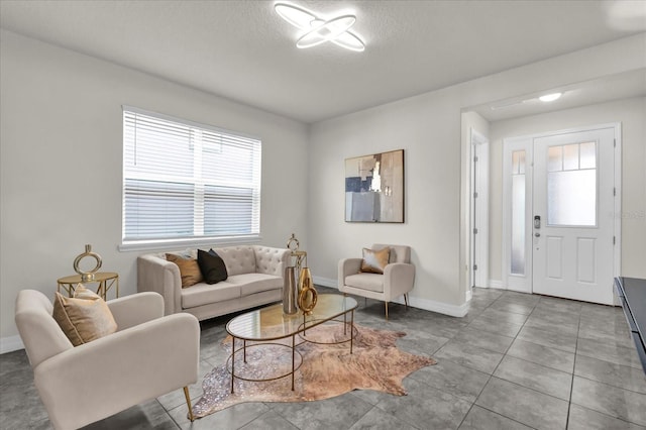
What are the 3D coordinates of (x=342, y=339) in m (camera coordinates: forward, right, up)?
(3.06, 0.19, -1.22)

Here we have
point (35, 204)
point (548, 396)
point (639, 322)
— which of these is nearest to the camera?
point (639, 322)

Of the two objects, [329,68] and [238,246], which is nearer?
[329,68]

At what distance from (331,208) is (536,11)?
3505 millimetres

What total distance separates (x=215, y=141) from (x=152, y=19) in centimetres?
182

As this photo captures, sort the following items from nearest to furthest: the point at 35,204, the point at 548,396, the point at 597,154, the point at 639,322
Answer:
1. the point at 639,322
2. the point at 548,396
3. the point at 35,204
4. the point at 597,154

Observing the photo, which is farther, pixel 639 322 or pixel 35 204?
pixel 35 204

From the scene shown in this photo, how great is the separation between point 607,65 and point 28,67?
5296 millimetres

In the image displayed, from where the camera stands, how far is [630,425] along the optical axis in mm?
1831

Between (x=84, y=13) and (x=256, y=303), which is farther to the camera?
(x=256, y=303)

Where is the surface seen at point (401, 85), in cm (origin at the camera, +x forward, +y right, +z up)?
(384, 96, 159)

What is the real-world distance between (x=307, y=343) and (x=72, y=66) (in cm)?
357

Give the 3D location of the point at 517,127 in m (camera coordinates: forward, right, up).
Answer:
(4.93, 3.06, 1.38)

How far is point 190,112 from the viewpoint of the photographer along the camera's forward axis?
397cm

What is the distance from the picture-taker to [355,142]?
16.1ft

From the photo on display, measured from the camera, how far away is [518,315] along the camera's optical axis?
3812mm

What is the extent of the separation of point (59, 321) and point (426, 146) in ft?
12.9

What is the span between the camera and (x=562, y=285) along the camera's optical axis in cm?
451

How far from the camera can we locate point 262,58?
3.17 m

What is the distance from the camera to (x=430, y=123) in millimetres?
4035

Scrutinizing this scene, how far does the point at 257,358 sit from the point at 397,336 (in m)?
1.40

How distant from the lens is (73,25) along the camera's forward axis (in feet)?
8.78

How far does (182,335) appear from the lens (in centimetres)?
177
